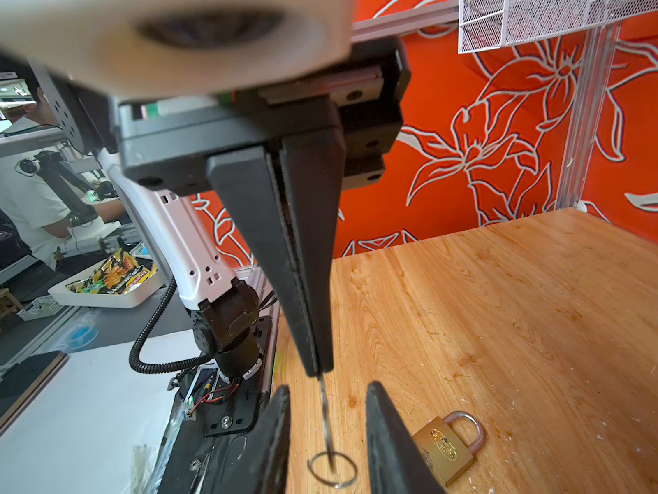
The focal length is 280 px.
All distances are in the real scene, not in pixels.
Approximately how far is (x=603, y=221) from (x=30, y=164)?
5.656ft

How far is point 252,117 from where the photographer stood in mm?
87

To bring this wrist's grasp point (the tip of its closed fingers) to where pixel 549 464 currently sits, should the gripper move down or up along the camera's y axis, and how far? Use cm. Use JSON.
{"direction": "down", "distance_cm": 15.5}

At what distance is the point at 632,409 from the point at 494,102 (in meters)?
0.55

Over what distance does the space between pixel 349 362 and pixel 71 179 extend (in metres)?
1.23

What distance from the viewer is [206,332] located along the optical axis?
34.4cm

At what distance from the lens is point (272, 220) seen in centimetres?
9.1

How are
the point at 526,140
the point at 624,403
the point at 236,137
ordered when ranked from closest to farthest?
the point at 236,137 < the point at 624,403 < the point at 526,140

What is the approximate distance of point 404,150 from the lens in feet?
2.06

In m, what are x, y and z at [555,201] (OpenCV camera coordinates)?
(0.585, -0.111, 0.712)

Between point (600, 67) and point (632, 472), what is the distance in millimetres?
672

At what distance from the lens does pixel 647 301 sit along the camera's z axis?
414mm

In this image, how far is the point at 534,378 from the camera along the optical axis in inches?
13.94

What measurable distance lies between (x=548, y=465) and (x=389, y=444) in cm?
33.5

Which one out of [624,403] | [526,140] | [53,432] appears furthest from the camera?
[526,140]

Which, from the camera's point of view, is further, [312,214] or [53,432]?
[53,432]

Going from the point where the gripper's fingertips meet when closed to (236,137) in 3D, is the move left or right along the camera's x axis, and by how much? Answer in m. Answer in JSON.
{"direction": "left", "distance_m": 0.028}

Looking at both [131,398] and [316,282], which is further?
[131,398]

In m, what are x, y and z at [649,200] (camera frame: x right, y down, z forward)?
(0.620, -0.084, 0.533)

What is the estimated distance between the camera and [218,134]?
86 mm

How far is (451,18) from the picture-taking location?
1.667 feet

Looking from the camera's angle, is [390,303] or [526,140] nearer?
[390,303]

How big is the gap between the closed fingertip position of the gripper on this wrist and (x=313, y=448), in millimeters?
298

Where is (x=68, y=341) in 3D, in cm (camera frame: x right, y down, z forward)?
(-56.1, 18.9, 59.9)

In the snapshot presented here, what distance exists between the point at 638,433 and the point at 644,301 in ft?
0.73

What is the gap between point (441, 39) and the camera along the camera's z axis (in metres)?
0.54

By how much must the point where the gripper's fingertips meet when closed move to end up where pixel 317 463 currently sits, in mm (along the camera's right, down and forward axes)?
(-12, 183, 226)
